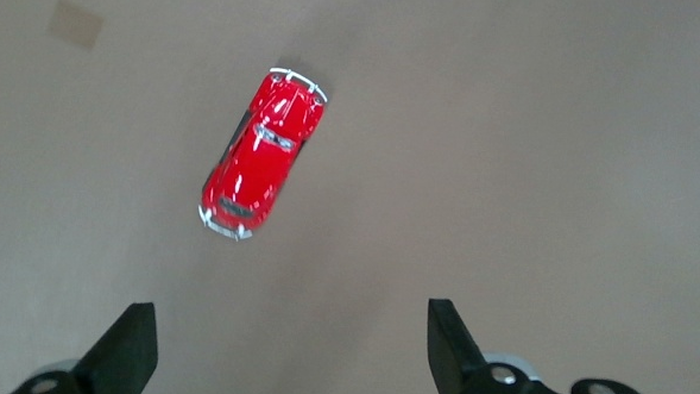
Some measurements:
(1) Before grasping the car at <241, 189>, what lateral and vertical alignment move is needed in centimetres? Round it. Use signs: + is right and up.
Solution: [-4, 2]
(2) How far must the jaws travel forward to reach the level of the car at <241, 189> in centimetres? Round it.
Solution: 13
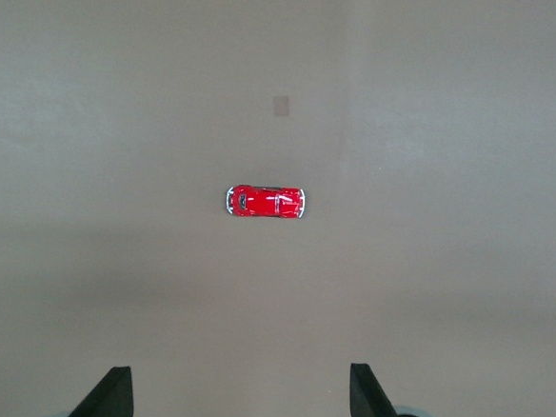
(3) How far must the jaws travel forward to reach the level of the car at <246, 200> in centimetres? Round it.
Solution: 39
